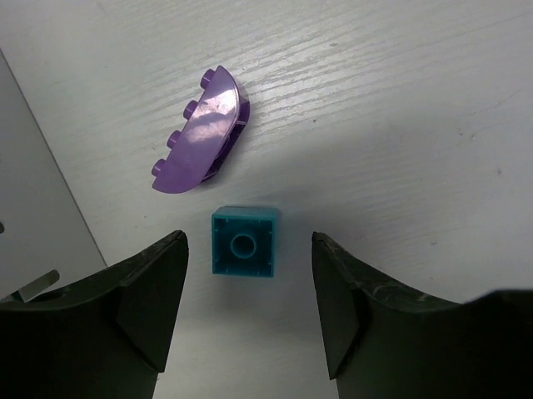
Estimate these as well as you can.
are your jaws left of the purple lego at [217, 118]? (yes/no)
No.

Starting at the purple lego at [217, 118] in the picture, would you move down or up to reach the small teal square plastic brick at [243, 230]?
Down.

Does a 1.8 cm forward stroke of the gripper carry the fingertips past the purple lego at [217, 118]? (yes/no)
No.

